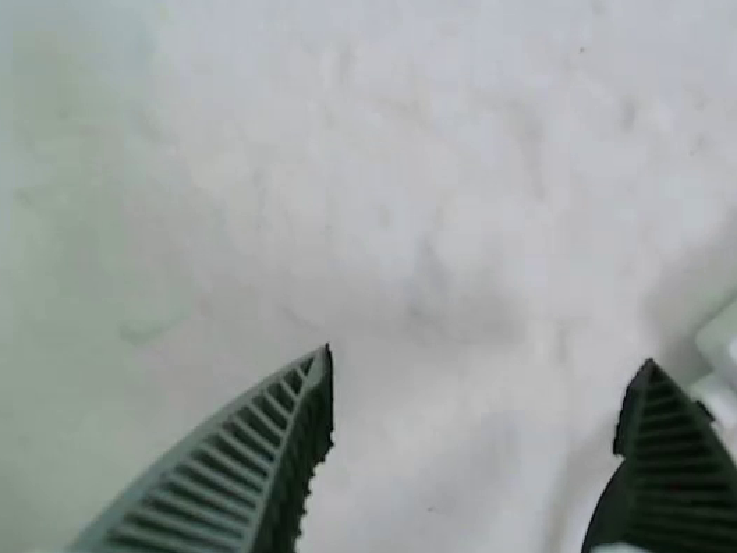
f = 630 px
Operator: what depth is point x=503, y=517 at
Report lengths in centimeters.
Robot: 14.6 centimeters
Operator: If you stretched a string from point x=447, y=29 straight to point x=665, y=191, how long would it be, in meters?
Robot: 0.059 meters
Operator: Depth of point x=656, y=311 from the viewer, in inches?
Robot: 5.5 inches
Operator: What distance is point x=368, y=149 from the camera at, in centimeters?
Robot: 14.4 centimeters
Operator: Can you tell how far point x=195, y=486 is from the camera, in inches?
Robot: 3.6 inches
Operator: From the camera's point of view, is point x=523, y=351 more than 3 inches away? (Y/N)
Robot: Y
